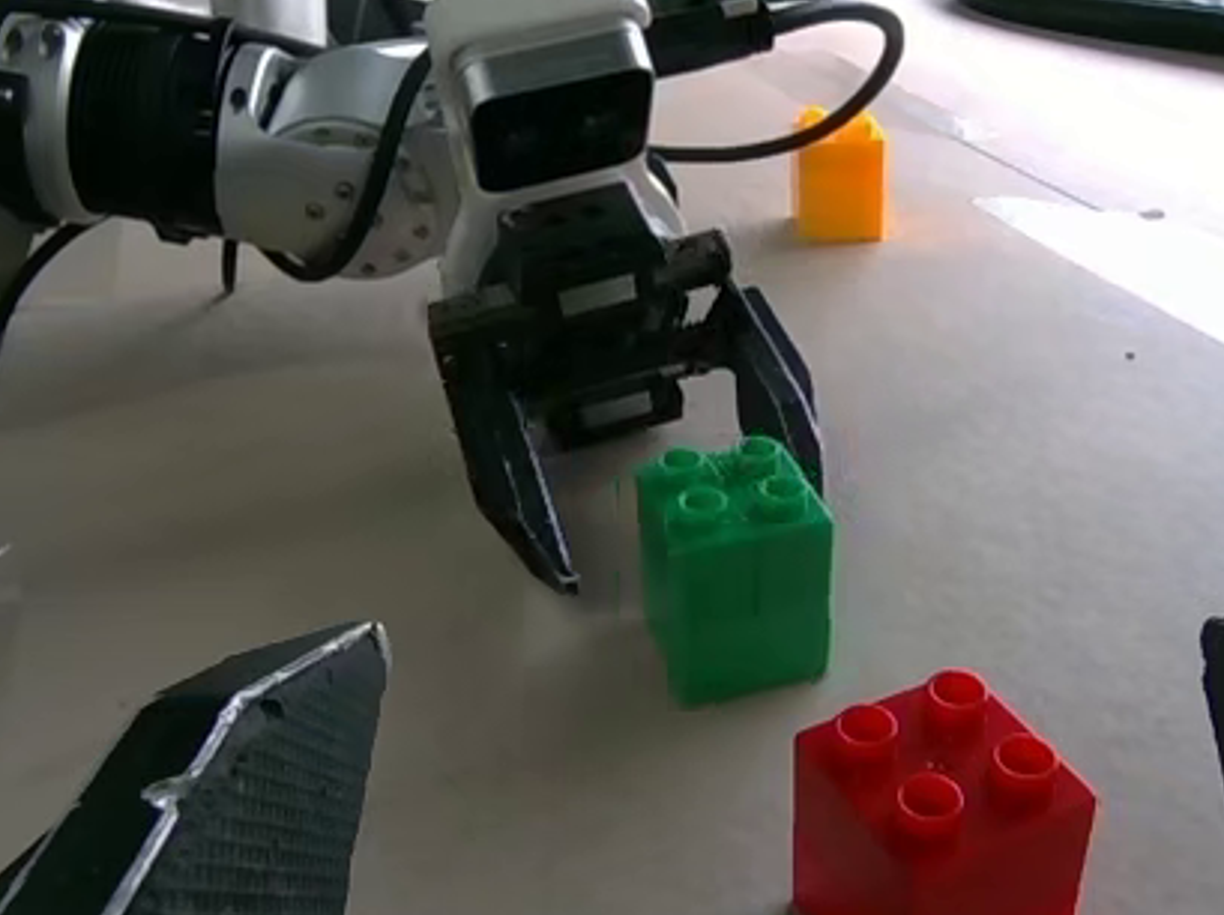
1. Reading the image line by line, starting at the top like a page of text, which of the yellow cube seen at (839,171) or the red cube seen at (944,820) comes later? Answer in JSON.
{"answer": "the red cube"}
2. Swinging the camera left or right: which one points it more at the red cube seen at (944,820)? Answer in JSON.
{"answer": "right"}
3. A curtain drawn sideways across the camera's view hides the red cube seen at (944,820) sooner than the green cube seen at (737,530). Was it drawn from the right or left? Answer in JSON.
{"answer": "right"}
